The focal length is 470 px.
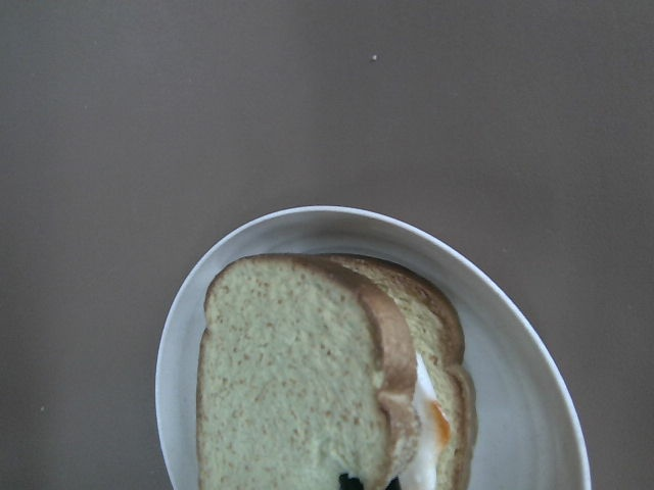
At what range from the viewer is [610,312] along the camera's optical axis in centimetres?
16.9

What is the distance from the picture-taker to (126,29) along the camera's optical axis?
0.281 metres

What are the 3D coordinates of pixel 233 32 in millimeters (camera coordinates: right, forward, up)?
(-49, 242, 108)

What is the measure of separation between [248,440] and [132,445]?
17.2 cm

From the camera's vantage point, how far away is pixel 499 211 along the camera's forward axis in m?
0.185

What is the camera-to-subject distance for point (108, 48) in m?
0.289

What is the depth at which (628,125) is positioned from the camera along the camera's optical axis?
6.39 inches

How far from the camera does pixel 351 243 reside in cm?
20.6

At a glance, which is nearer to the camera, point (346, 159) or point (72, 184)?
point (346, 159)

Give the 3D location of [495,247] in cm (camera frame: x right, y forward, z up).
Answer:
(6.6, 18.7, -0.2)

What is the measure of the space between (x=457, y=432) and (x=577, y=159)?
11.0 cm

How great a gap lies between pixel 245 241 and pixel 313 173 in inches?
1.80

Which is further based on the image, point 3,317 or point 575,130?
point 3,317

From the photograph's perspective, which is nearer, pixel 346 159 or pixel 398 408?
pixel 398 408

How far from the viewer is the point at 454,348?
7.16 inches

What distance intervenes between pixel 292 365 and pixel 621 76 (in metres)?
0.152

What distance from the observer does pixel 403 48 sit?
7.83 inches

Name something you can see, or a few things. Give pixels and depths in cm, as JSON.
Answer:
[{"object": "orange yolk", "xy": [442, 431], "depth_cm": 17.5}]
